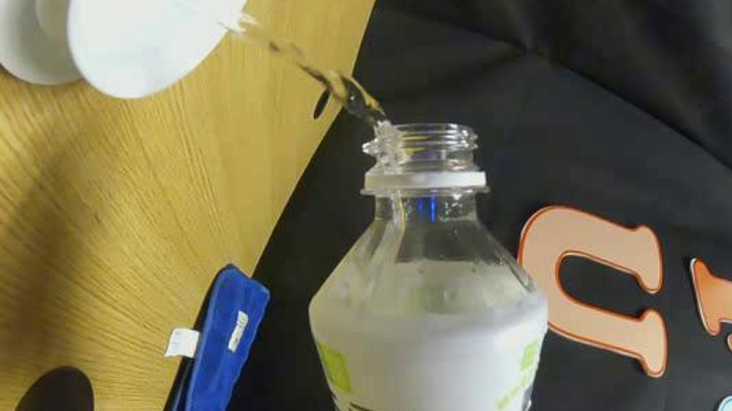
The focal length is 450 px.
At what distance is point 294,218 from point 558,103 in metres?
0.514

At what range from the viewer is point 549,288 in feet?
1.866

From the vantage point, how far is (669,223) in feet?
2.291

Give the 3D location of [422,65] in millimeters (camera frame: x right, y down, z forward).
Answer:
(93, -294, 757)

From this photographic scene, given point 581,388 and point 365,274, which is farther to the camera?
point 581,388

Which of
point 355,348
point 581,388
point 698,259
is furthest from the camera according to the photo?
point 698,259

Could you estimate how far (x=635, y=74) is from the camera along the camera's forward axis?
2.396 ft

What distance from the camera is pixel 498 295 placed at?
0.080 meters

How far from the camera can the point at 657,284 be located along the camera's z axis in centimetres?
60.8

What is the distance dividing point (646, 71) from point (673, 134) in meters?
0.163

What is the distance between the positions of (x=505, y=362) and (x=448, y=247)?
1.15 inches

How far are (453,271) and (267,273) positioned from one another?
52.0 cm

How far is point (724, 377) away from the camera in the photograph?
53.7cm

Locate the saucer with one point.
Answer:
(13,15)

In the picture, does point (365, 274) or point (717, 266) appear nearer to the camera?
point (365, 274)

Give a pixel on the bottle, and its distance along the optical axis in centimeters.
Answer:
(428, 387), 7.4 centimeters

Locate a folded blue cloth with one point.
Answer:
(202, 400)

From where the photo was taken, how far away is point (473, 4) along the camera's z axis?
0.774 meters

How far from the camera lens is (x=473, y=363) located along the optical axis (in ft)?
0.239

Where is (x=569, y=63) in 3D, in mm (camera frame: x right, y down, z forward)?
(380, -337, 757)
